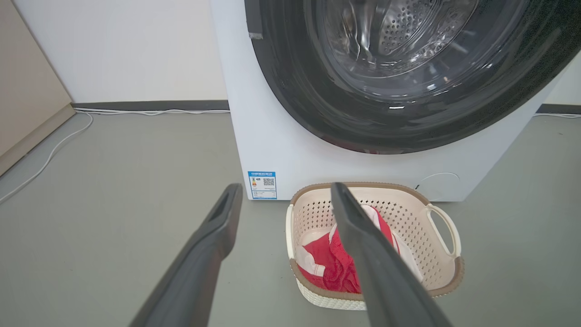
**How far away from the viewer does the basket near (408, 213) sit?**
around 50.0cm

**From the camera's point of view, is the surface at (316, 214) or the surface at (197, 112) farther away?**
the surface at (197, 112)

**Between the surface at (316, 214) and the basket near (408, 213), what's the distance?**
around 20.9cm

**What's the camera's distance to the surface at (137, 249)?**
around 54.5cm

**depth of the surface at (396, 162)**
around 51.8cm

